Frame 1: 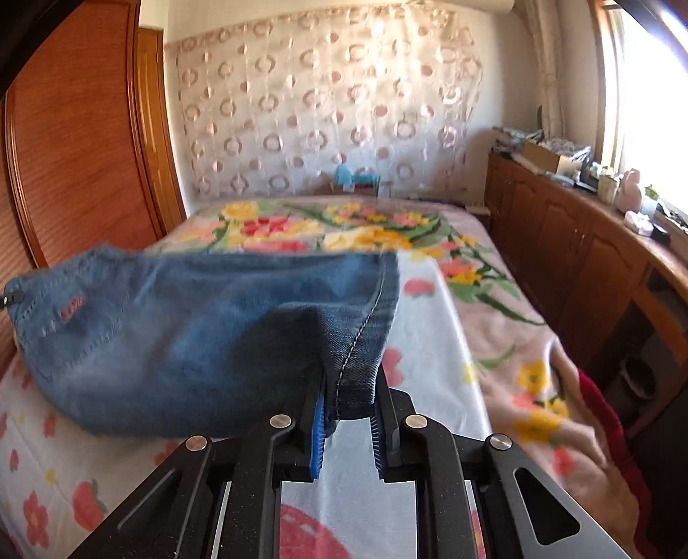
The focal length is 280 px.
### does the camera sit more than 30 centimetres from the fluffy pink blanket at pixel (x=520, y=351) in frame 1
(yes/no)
yes

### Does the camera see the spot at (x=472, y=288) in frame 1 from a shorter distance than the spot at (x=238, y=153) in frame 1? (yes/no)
yes

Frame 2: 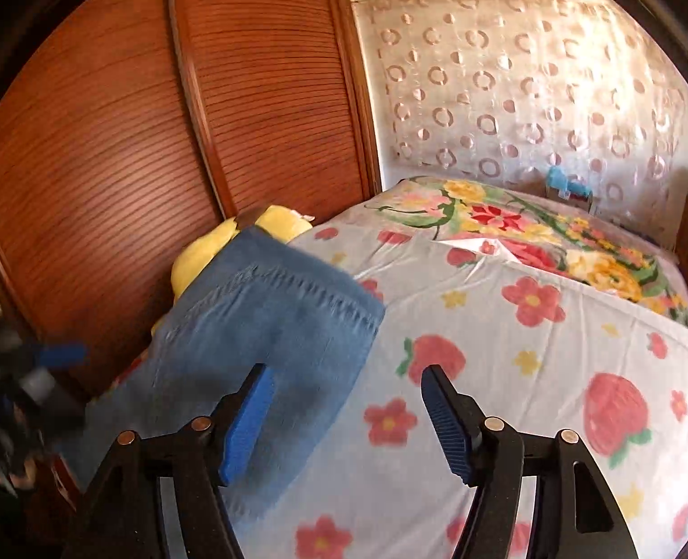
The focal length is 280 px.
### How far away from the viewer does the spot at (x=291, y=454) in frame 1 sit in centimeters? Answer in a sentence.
The distance between the lens and the spot at (x=291, y=454) in frame 1 is 6.6 centimetres.

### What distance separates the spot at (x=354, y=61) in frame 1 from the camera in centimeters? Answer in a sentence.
The depth of the spot at (x=354, y=61) in frame 1 is 165.2 centimetres.

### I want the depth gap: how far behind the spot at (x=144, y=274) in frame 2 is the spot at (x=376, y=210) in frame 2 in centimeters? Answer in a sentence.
Along the viewing axis, the spot at (x=376, y=210) in frame 2 lies beyond the spot at (x=144, y=274) in frame 2 by 58.0 centimetres.

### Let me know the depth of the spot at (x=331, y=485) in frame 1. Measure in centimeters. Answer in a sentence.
The spot at (x=331, y=485) in frame 1 appears at a camera distance of 14.6 centimetres.

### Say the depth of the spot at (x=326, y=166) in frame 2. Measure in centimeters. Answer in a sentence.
The depth of the spot at (x=326, y=166) in frame 2 is 108.4 centimetres.

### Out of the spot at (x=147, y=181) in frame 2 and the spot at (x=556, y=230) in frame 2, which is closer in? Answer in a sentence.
Between the spot at (x=147, y=181) in frame 2 and the spot at (x=556, y=230) in frame 2, the one more in the foreground is the spot at (x=147, y=181) in frame 2.

